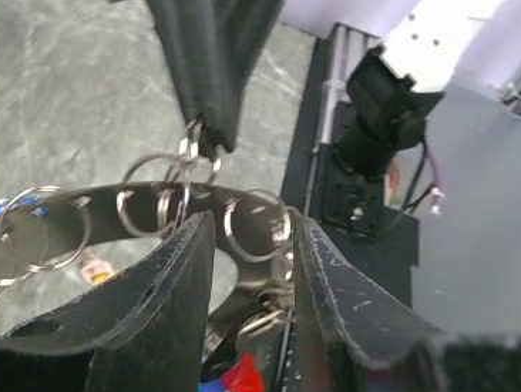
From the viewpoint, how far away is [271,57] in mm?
733

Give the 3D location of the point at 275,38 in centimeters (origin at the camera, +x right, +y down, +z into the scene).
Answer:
(2.1, -22.0, 76.4)

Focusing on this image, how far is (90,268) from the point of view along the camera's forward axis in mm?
468

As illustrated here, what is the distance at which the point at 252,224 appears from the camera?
0.171 m

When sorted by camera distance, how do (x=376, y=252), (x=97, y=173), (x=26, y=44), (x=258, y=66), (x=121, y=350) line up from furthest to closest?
1. (x=258, y=66)
2. (x=26, y=44)
3. (x=376, y=252)
4. (x=97, y=173)
5. (x=121, y=350)

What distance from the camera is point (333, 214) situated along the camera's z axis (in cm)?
57.4

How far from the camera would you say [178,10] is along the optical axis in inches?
6.03

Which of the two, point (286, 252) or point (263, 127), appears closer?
point (286, 252)

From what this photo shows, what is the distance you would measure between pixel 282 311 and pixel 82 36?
1.763ft

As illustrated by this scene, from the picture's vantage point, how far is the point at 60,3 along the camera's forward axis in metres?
0.670

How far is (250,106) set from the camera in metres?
0.660

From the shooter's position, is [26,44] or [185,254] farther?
[26,44]

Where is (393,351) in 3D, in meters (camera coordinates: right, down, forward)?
(0.016, 0.018, 0.067)

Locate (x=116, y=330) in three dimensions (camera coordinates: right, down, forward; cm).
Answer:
(-1.9, 1.8, 7.7)

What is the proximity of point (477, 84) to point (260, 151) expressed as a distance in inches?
16.77

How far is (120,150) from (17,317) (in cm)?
19.2

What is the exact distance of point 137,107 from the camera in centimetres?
60.0

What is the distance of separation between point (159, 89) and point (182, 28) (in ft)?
1.604

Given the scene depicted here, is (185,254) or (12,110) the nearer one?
(185,254)

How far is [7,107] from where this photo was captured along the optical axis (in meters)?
0.546

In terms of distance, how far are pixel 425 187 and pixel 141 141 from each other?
0.331 metres

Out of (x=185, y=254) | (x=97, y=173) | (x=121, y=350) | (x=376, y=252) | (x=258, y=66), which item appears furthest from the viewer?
(x=258, y=66)
